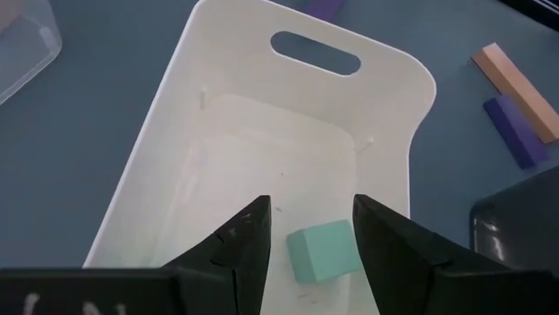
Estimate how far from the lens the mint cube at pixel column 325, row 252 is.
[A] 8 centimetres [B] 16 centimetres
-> B
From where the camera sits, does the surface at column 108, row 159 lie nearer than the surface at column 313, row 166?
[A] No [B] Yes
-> B
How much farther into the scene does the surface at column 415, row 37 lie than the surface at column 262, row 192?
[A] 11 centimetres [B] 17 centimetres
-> A
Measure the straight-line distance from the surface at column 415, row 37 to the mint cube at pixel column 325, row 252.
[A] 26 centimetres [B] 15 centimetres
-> A
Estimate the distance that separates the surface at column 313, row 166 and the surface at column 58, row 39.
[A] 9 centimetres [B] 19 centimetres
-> B
